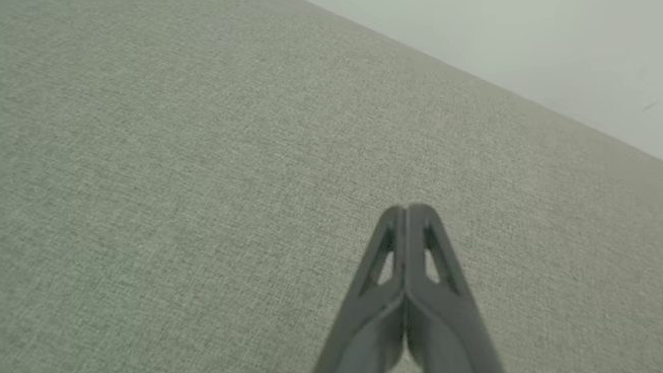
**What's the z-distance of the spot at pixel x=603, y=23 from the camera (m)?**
0.559 m.

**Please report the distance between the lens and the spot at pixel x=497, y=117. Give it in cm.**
38.8 cm.

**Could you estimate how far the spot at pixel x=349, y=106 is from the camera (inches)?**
12.8 in.

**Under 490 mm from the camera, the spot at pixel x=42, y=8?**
Yes.

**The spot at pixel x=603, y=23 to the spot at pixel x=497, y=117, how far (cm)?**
29.4 cm.

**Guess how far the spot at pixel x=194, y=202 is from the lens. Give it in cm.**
23.2 cm.

